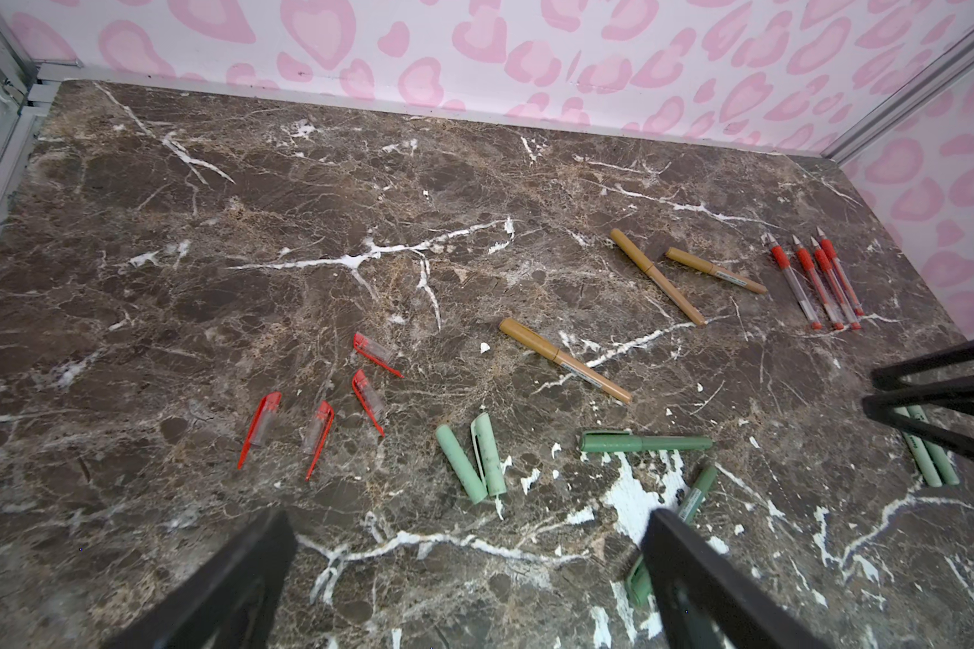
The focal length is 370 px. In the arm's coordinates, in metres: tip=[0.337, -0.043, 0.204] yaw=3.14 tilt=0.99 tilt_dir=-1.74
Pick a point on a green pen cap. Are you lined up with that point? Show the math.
Green pen cap: at (453, 451)
Spot straight below the gripper: (392, 534)
Offset right in the picture ≈ 0.040 m
Offset up in the picture ≈ 0.051 m
Picture right, in the arm's axes = (cos(yaw), sin(yaw)) = (cos(3.14), sin(3.14)) = (-1.000, 0.002)
Picture up, in the arm's axes = (-sin(yaw), cos(yaw)) = (-0.002, -1.000)
Move = offset right × picture right + offset up × picture up = 0.040 × (-1.000, 0.002) + 0.051 × (-0.002, -1.000) = (-0.040, -0.051) m
New position = tip + move = (0.337, -0.043) + (-0.040, -0.051) = (0.297, -0.094) m
Length of the move = √((-0.040)² + (-0.051)²) = 0.065 m
Lined up (within 0.02 m)? 0.065 ≥ 0.02, so no
